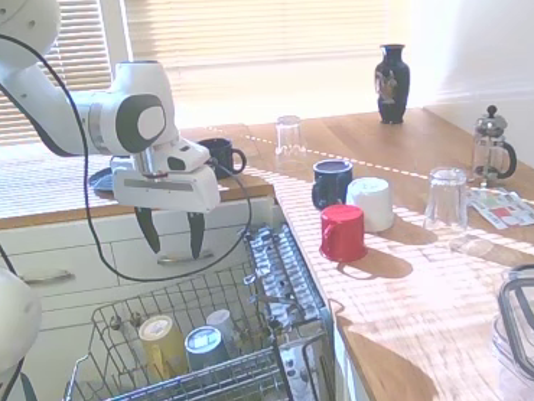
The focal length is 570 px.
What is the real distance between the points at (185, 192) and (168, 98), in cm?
15.7
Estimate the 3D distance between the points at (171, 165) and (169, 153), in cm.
1.9
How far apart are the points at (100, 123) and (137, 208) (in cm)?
24.2
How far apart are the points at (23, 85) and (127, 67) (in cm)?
15.9
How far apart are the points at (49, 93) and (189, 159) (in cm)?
22.5
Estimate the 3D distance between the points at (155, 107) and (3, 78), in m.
0.21
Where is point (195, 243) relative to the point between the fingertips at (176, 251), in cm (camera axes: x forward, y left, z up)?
-4.1, -4.2, 1.9
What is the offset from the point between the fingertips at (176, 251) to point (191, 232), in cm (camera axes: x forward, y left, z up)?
-4.7, -3.5, 3.7
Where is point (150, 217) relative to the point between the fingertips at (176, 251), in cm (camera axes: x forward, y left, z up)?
-1.5, 4.4, 6.4
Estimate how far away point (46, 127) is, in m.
0.83
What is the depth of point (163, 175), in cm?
94.9
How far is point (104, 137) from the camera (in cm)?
81.6
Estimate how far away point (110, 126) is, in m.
0.81
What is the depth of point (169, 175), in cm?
93.6
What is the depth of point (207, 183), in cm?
93.7
